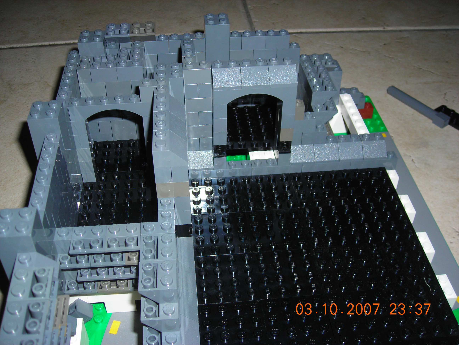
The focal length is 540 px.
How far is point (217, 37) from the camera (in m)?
0.35
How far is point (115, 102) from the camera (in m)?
0.29
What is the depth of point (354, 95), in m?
0.40
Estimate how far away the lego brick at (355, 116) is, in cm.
37.2
